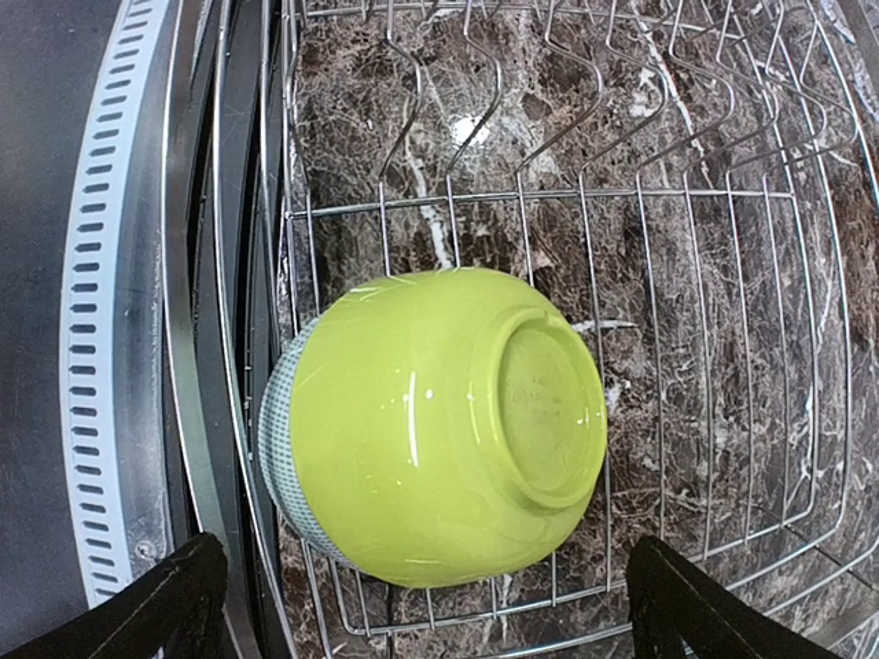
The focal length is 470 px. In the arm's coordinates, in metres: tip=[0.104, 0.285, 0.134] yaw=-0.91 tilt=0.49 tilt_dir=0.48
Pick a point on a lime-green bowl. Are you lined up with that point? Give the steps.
Lime-green bowl: pixel (447, 422)
Where the gripper would land: (421, 536)
Offset right in the image: about 0.005 m
Offset up in the image: about 0.031 m
Image right, in the arm's axes = (cos(yaw), sin(yaw)) = (cos(-0.91), sin(-0.91)) = (0.614, -0.790)
Image up, in the arm's axes = (-sin(yaw), cos(yaw)) = (0.790, 0.614)
Move = offset right * image right + offset up * image up = 0.005 * (0.614, -0.790) + 0.031 * (0.790, 0.614) = (0.028, 0.015) m
Target = tip + move = (0.104, 0.285) + (0.028, 0.015) = (0.132, 0.300) m
Distance to move = sqrt(0.028^2 + 0.015^2) = 0.032 m
Lined up (within 0.02 m)? 0.032 >= 0.02, so no
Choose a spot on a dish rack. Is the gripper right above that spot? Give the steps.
Dish rack: pixel (654, 158)
Where the gripper would land: (421, 536)
Offset right in the image: about 0.137 m
Offset up in the image: about 0.152 m
Image right, in the arm's axes = (cos(yaw), sin(yaw)) = (cos(-0.91), sin(-0.91)) = (0.614, -0.790)
Image up, in the arm's axes = (-sin(yaw), cos(yaw)) = (0.790, 0.614)
Move = offset right * image right + offset up * image up = 0.137 * (0.614, -0.790) + 0.152 * (0.790, 0.614) = (0.204, -0.015) m
Target = tip + move = (0.104, 0.285) + (0.204, -0.015) = (0.308, 0.270) m
Distance to move = sqrt(0.204^2 + (-0.015)^2) = 0.205 m
Lined up (within 0.02 m)? 0.205 >= 0.02, so no
